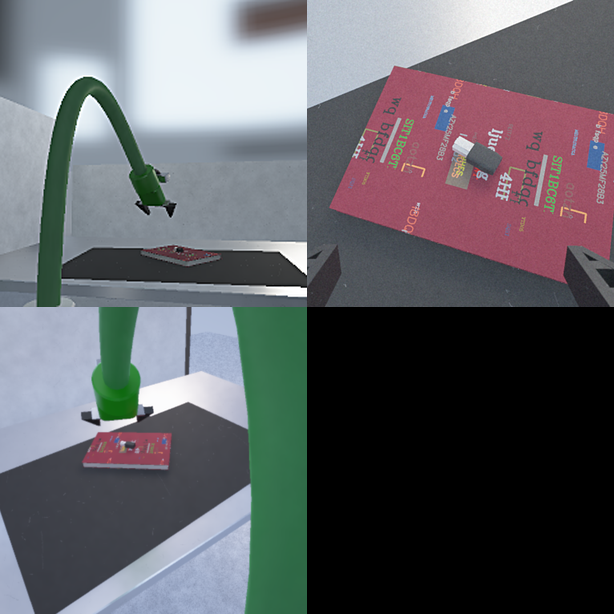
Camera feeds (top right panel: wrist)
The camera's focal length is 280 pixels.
**From where this photo was taken, how far away is the book at x=474, y=205?
A) 51 millimeters
B) 107 millimeters
C) 225 millimeters
D) 474 millimeters**
C) 225 millimeters

**Report the depth value at the plug at x=478, y=155.
A) 227 millimeters
B) 387 millimeters**
A) 227 millimeters

**Tell me the distance between the book at x=474, y=205 and pixel x=520, y=253.
A) 105 millimeters
B) 23 millimeters
C) 224 millimeters
D) 49 millimeters**
D) 49 millimeters

**Report the depth value at pixel x=598, y=206.
A) 224 millimeters
B) 456 millimeters**
A) 224 millimeters

**How far back from the lens is pixel x=590, y=124?
A) 251 millimeters
B) 1171 millimeters
C) 542 millimeters
D) 2528 millimeters**
A) 251 millimeters

**Compute the depth of pixel x=561, y=93 in camera coordinates.
A) 131 millimeters
B) 281 millimeters**
B) 281 millimeters

**Report the depth value at pixel x=436, y=218.
A) 146 millimeters
B) 221 millimeters**
B) 221 millimeters

**Pixel x=520, y=253: less than 300 millimeters from camera?
A) Yes
B) No**
A) Yes

